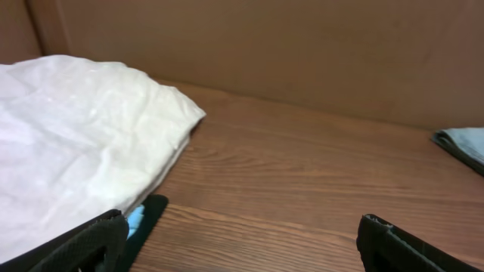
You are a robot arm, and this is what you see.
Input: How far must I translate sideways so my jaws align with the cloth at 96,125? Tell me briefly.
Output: 0.193m to the left, more or less.
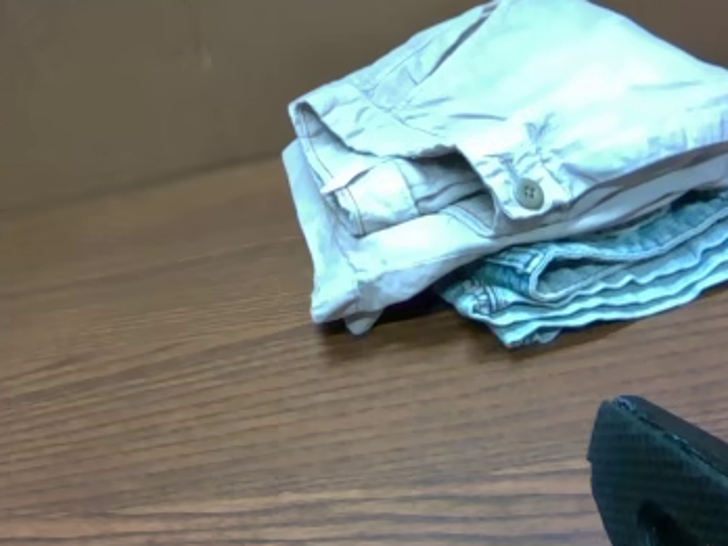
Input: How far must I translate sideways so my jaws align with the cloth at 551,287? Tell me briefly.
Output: 0.137m to the right, more or less.
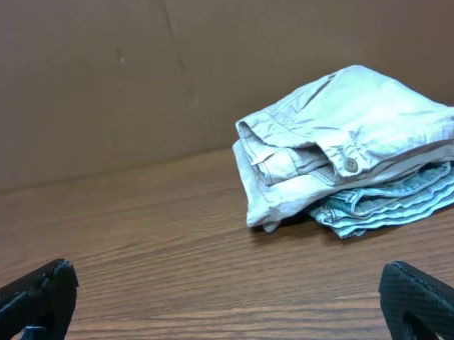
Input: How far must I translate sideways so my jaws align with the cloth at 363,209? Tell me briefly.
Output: 0.139m to the right, more or less.
